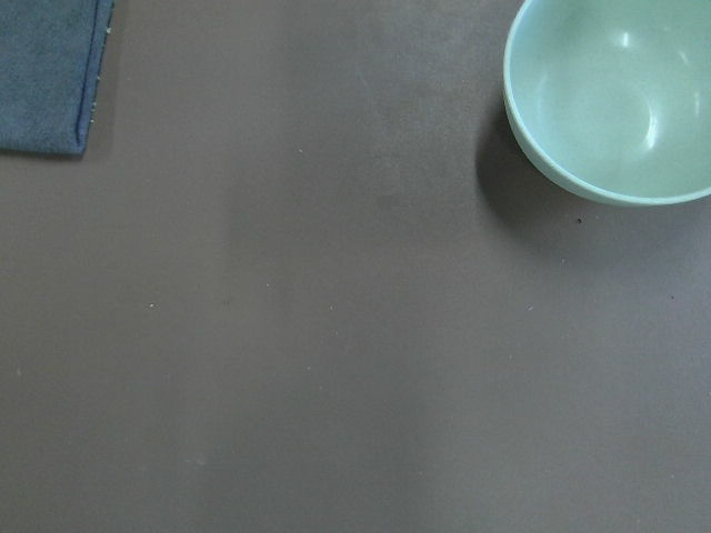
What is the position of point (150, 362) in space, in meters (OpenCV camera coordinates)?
(-0.123, 0.058, 0.307)

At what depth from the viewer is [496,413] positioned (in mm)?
287

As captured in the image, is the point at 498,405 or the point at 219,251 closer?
the point at 498,405

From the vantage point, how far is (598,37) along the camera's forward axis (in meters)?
0.291

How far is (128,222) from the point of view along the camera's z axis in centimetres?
31.9

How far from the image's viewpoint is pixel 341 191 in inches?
12.21

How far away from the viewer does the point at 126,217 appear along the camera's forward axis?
12.58 inches

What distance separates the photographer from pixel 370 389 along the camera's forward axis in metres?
0.294

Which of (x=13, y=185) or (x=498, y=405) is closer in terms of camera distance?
(x=498, y=405)

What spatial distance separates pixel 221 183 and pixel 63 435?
7.00 inches

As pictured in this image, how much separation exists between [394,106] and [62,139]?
0.205 m

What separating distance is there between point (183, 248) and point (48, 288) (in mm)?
89

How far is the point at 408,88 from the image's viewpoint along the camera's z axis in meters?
0.315

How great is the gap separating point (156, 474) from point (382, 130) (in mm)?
243

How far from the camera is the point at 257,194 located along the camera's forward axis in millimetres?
314

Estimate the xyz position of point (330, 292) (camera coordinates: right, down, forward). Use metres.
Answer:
(-0.016, 0.016, 0.303)

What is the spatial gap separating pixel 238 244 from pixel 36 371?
0.478 feet

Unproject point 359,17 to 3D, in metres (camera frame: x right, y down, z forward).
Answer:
(0.002, -0.156, 0.323)

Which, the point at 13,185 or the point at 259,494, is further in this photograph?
the point at 13,185

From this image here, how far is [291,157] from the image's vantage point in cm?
31.5

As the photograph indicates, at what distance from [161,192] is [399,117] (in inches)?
6.07
